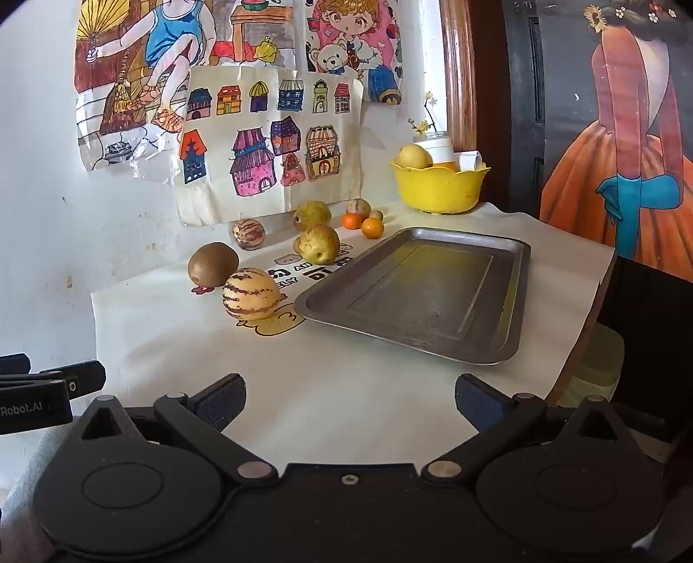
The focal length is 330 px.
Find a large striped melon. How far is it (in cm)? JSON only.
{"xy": [251, 296], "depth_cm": 28.1}
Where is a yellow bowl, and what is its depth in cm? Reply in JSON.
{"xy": [441, 190], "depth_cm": 57.5}
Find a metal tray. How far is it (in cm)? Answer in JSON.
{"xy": [446, 294], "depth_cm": 33.8}
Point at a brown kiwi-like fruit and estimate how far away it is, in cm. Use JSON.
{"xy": [210, 266], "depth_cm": 35.9}
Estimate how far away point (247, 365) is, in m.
0.250
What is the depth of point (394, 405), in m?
0.208
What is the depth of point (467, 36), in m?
0.522
